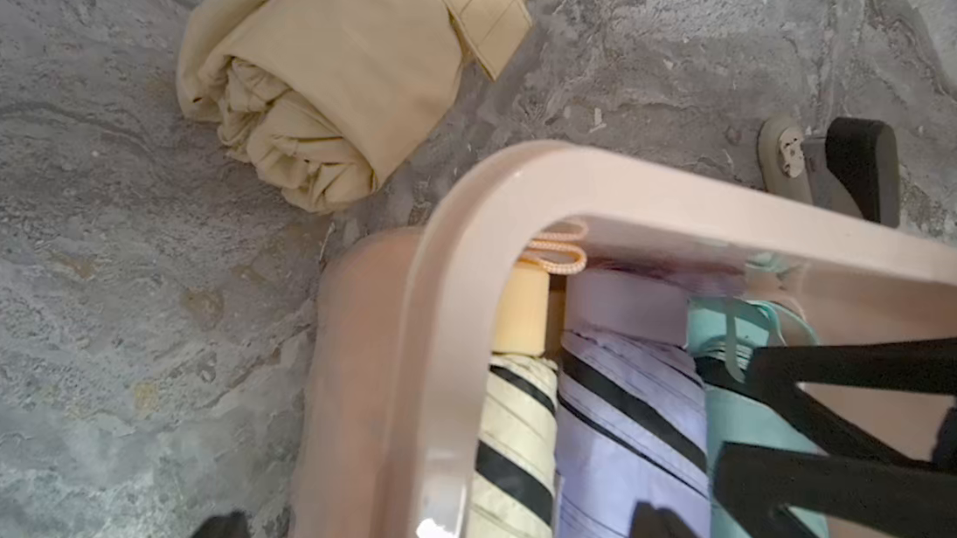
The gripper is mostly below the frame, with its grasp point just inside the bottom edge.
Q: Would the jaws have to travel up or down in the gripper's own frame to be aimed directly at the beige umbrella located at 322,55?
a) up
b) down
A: a
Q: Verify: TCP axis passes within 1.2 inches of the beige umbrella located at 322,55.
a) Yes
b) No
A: b
